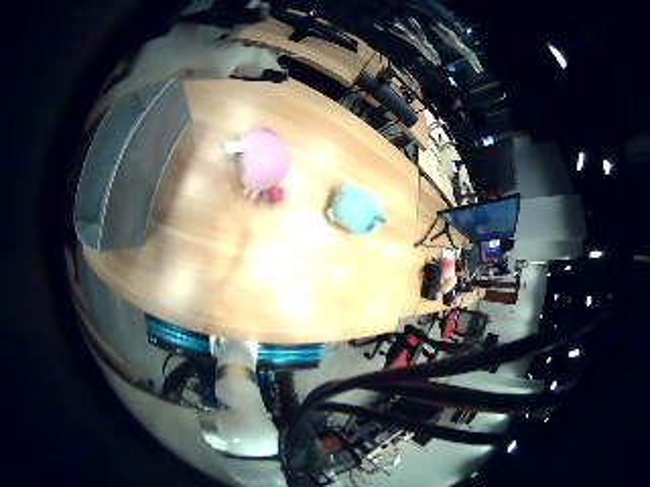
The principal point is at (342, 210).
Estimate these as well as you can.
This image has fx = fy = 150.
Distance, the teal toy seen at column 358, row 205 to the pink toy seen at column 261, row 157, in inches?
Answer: 9.2
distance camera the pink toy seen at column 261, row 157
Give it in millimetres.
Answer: 238
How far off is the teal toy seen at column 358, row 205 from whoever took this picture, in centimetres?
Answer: 35.5
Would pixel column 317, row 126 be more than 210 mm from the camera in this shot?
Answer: yes
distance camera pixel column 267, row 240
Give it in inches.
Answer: 12.6
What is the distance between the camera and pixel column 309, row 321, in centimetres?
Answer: 35.3
